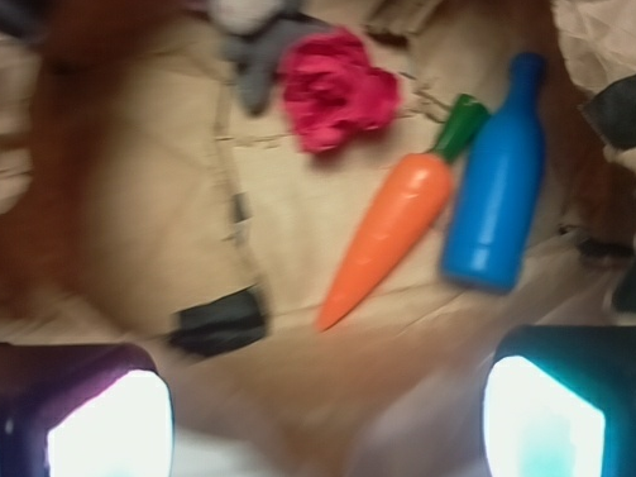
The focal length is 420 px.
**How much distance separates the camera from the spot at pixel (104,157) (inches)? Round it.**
approximately 9 in

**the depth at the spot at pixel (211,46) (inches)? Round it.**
approximately 9 in

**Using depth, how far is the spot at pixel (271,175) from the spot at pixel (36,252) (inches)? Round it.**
approximately 5 in

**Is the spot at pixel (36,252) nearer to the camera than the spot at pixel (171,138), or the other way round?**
the spot at pixel (36,252)

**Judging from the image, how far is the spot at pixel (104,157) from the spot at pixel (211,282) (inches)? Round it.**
approximately 4 in

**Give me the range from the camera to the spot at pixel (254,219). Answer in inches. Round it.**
approximately 9 in

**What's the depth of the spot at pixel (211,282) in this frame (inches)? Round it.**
approximately 8 in

